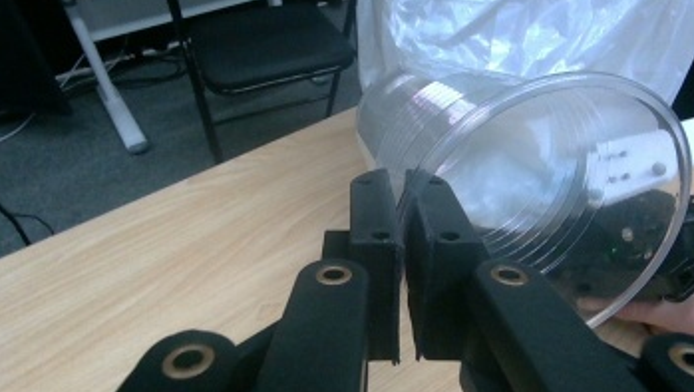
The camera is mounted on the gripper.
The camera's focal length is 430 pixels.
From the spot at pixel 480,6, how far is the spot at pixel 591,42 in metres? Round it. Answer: Approximately 0.06 meters.
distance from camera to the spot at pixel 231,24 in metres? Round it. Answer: Approximately 1.19 meters.
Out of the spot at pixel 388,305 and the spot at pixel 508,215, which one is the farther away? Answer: The spot at pixel 508,215.
